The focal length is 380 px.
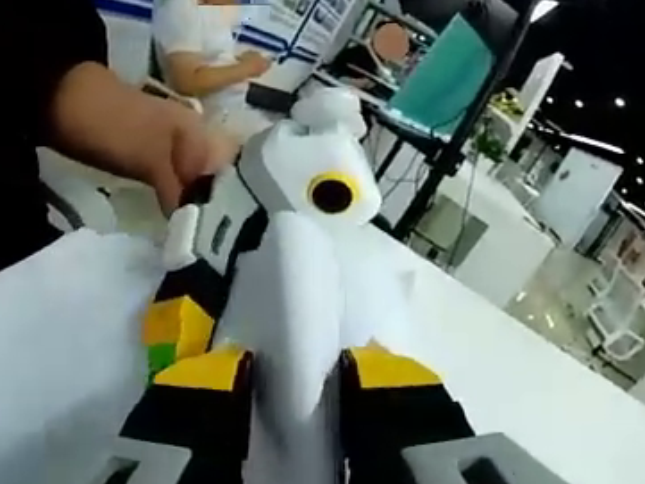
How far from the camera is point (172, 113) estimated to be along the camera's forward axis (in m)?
0.26

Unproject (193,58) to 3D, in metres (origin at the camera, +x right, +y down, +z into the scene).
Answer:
(-0.423, -0.598, 1.079)

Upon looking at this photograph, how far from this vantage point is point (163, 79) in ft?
3.74

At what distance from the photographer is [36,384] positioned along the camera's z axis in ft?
0.46

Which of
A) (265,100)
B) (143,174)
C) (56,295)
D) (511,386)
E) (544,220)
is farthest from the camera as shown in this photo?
(544,220)

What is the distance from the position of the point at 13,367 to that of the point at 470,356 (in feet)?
1.39

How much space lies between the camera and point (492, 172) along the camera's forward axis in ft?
9.69

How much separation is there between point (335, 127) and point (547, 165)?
20.368ft

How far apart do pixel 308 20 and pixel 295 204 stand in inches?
141.30

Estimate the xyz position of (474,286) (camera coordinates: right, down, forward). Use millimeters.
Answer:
(832, 266, 1952)

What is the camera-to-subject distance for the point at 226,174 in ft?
0.67

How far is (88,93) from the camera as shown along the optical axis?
0.28 metres

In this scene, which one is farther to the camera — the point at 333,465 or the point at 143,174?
the point at 143,174

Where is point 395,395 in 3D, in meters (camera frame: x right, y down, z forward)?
(0.018, 0.038, 0.086)

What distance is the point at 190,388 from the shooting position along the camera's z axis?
0.09 metres

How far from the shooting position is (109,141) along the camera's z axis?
0.27m

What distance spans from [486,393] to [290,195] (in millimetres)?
308

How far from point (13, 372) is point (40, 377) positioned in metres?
0.01

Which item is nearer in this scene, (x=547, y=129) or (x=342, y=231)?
(x=342, y=231)

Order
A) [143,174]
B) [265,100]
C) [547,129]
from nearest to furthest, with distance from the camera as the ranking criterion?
[143,174] < [265,100] < [547,129]

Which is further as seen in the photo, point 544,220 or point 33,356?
point 544,220

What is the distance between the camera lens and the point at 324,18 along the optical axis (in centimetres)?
343.4

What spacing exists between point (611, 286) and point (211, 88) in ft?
11.38
